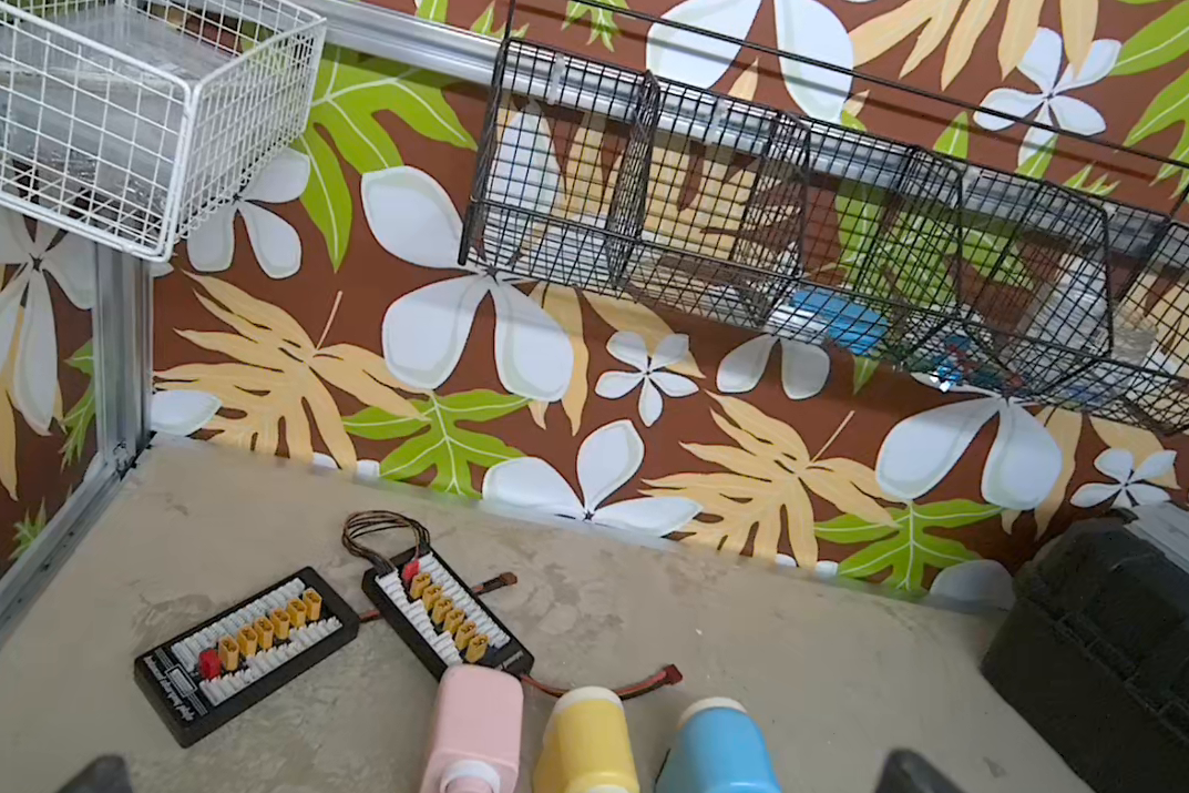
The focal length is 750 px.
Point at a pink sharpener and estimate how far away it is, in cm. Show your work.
Pixel: (472, 766)
Opposite edges: (425, 769), (515, 787)
Span in pixels = sqrt((515 - 425)^2 + (787 - 769)^2) = 92 px
True span ≈ 5.4 cm
Depth = focal length * true span / span in pixels = 750 * 5.4 / 92 = 44.0 cm
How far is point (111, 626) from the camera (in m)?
0.54
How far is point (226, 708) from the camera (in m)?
0.49
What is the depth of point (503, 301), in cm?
68.9
